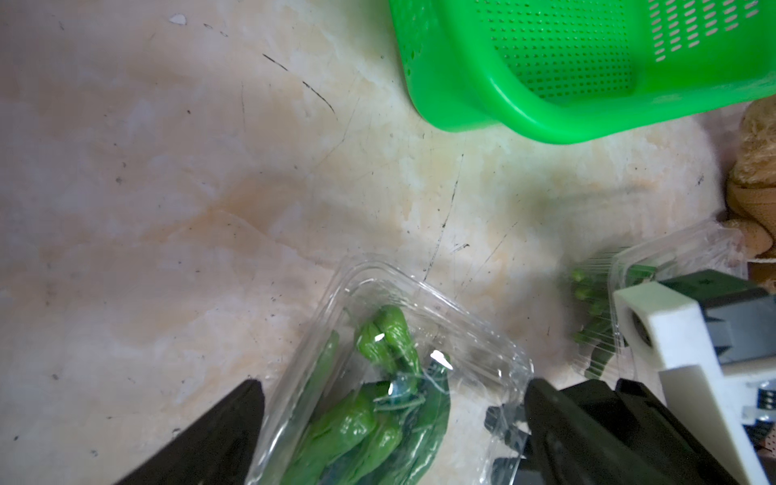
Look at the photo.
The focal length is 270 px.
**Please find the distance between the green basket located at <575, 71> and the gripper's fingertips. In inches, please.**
Roughly 12.5 inches

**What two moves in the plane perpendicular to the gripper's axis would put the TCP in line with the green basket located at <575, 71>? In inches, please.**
Right by 7.0 inches, up by 4.1 inches

